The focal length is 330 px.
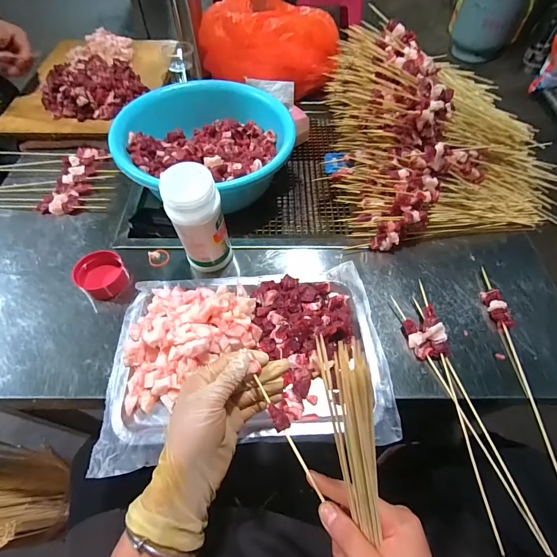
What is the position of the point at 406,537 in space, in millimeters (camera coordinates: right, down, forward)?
(90, 183, 232)

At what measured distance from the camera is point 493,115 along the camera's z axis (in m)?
0.538

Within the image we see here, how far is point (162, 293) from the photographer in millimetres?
452

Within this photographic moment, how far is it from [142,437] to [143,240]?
29.4 centimetres

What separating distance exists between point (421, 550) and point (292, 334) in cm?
22.7

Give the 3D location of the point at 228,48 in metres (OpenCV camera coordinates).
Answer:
(-0.098, -0.452, 0.645)

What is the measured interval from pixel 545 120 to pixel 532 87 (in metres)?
0.209

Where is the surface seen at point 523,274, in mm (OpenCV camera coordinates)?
(365, -6, 489)

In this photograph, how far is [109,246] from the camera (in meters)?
0.513

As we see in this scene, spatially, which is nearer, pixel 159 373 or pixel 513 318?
pixel 159 373

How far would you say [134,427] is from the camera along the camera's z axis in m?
0.360

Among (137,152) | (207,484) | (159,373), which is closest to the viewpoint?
(207,484)

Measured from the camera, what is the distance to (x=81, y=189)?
22.77 inches

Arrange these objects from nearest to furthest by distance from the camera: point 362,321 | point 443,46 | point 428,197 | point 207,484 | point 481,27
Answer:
1. point 207,484
2. point 362,321
3. point 428,197
4. point 481,27
5. point 443,46

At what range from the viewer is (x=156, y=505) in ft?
0.804

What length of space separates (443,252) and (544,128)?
1672 millimetres

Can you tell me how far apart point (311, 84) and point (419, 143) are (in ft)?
1.124

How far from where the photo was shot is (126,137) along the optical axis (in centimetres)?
53.2

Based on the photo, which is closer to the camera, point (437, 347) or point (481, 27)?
point (437, 347)

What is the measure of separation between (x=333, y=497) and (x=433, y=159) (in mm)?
444

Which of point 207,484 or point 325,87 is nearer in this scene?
point 207,484

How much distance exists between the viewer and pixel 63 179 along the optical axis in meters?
0.581

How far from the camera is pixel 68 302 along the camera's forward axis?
46.0cm
